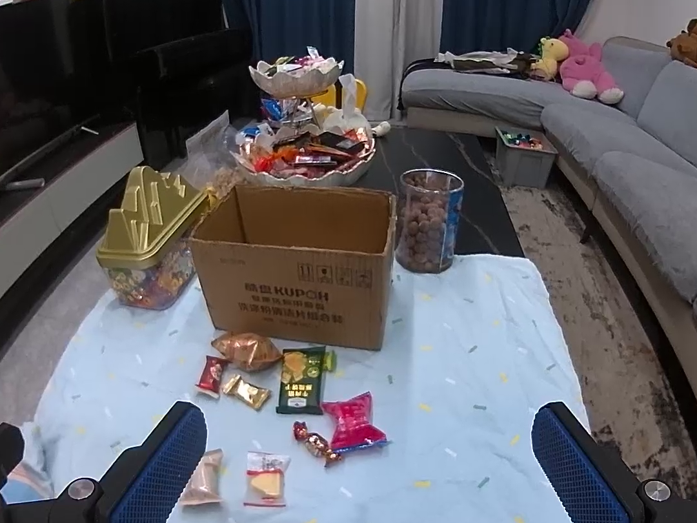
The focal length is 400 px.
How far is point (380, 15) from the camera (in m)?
2.217
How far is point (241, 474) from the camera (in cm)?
36.9
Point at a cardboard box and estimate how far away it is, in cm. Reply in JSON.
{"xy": [286, 262], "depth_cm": 43.0}
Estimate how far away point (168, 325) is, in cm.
53.1
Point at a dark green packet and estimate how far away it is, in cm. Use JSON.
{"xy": [301, 364], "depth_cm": 46.4}
